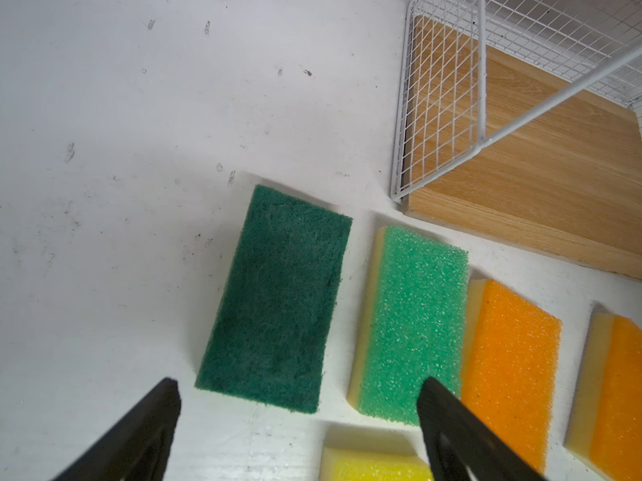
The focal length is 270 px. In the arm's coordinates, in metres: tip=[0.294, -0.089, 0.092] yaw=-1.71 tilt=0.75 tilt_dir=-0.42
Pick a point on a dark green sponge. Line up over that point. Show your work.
Dark green sponge: at (262, 362)
Spot straight below the gripper: (266, 359)
Gap right in the picture ≈ -0.003 m
Gap up in the picture ≈ -0.001 m
Picture right, in the arm's axes = (cos(yaw), sin(yaw)) = (cos(-1.71), sin(-1.71)) = (-0.139, -0.990)
Picture up, in the arm's axes = (-sin(yaw), cos(yaw)) = (0.990, -0.139)
Move = gap right × picture right + gap up × picture up = -0.003 × (-0.139, -0.990) + (-0.001) × (0.990, -0.139) = (-0.001, 0.003) m
Target = tip + move = (0.294, -0.089) + (-0.001, 0.003) = (0.293, -0.086) m
Distance to move = √((-0.001)² + 0.003²) = 0.003 m
Already lined up (within 0.02 m)? 0.003 < 0.02, so yes
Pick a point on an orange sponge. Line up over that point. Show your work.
Orange sponge: at (602, 419)
Spot straight below the gripper: (266, 359)
Gap right in the picture ≈ 0.263 m
Gap up in the picture ≈ -0.054 m
Picture right, in the arm's axes = (cos(yaw), sin(yaw)) = (cos(-1.71), sin(-1.71)) = (-0.139, -0.990)
Picture up, in the arm's axes = (-sin(yaw), cos(yaw)) = (0.990, -0.139)
Move = gap right × picture right + gap up × picture up = 0.263 × (-0.139, -0.990) + (-0.054) × (0.990, -0.139) = (-0.090, -0.253) m
Target = tip + move = (0.294, -0.089) + (-0.090, -0.253) = (0.204, -0.342) m
Distance to move = √((-0.090)² + (-0.253)²) = 0.269 m
Already lined up (within 0.02 m)? 0.269 ≥ 0.02, so no
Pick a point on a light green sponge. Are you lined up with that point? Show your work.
Light green sponge: at (412, 325)
Spot straight below the gripper: (266, 359)
Gap right in the picture ≈ 0.098 m
Gap up in the picture ≈ 0.015 m
Picture right, in the arm's axes = (cos(yaw), sin(yaw)) = (cos(-1.71), sin(-1.71)) = (-0.139, -0.990)
Picture up, in the arm's axes = (-sin(yaw), cos(yaw)) = (0.990, -0.139)
Move = gap right × picture right + gap up × picture up = 0.098 × (-0.139, -0.990) + 0.015 × (0.990, -0.139) = (0.001, -0.099) m
Target = tip + move = (0.294, -0.089) + (0.001, -0.099) = (0.295, -0.188) m
Distance to move = √(0.001² + (-0.099)²) = 0.099 m
Lined up (within 0.02 m)? 0.099 ≥ 0.02, so no
